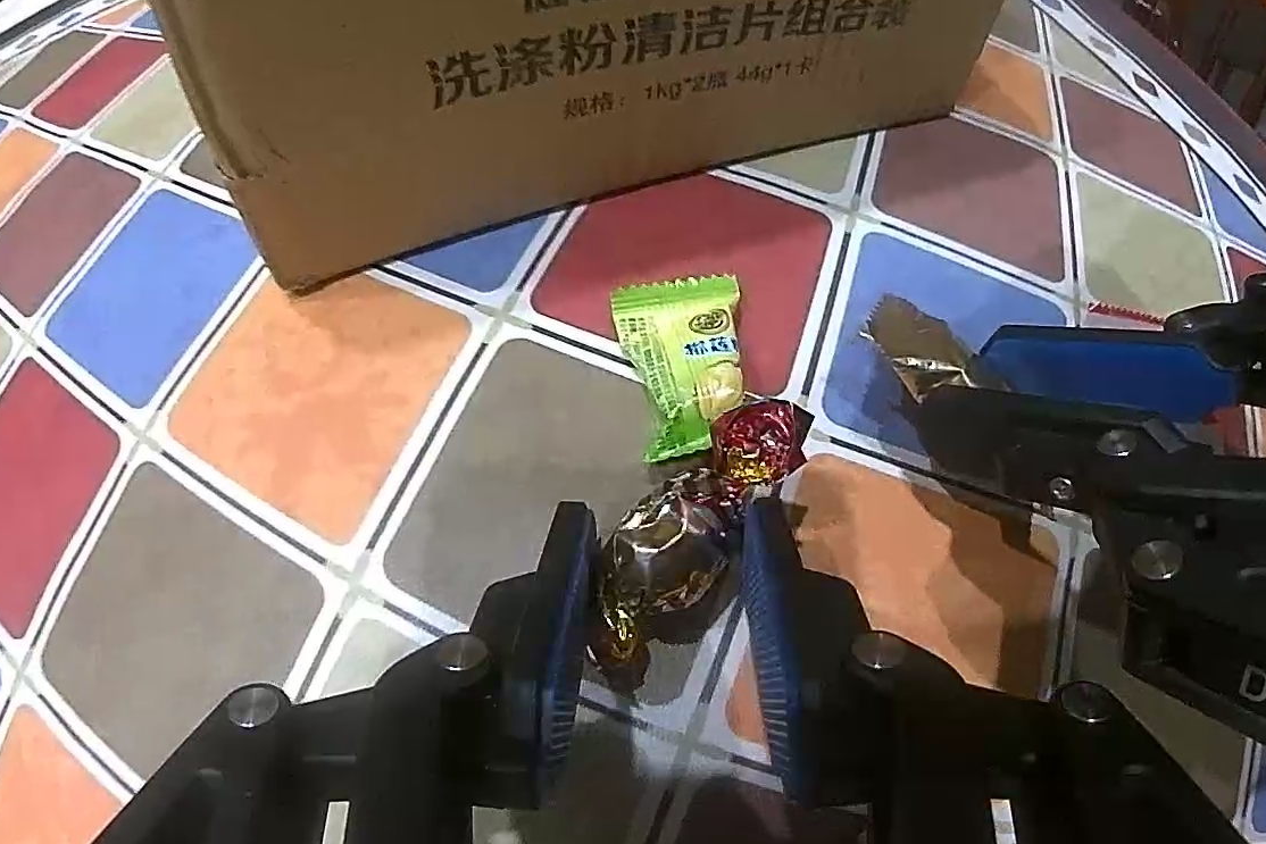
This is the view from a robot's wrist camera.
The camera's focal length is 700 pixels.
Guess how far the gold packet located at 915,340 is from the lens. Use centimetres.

14.0cm

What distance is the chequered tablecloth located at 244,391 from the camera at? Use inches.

6.0in

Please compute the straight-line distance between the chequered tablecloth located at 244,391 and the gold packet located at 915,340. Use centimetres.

15.9cm

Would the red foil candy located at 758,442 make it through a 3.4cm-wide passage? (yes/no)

yes

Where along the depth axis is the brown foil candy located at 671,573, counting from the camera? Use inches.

4.4in

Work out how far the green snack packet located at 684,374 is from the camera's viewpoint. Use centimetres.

14.9cm

